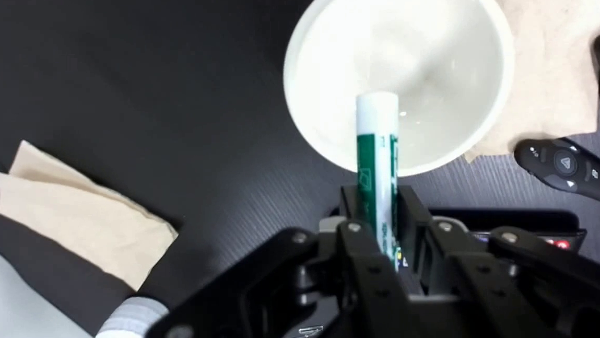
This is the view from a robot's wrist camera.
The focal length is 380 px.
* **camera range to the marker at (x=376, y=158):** 152 mm
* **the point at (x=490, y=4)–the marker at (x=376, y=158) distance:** 116 mm
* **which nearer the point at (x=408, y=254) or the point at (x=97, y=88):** the point at (x=408, y=254)
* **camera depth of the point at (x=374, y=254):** 106 mm
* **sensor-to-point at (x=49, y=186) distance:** 366 mm
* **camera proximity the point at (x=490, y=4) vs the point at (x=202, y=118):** the point at (x=490, y=4)
